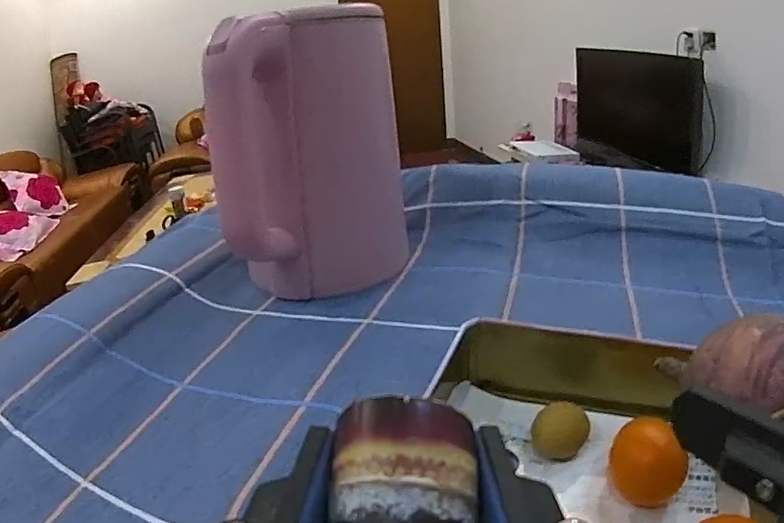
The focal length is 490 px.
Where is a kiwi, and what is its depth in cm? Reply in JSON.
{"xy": [561, 429], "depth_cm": 20.6}
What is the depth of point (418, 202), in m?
0.464
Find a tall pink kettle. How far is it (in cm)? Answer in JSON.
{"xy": [302, 136], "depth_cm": 31.3}
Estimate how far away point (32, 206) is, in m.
2.120
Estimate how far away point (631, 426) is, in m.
0.188
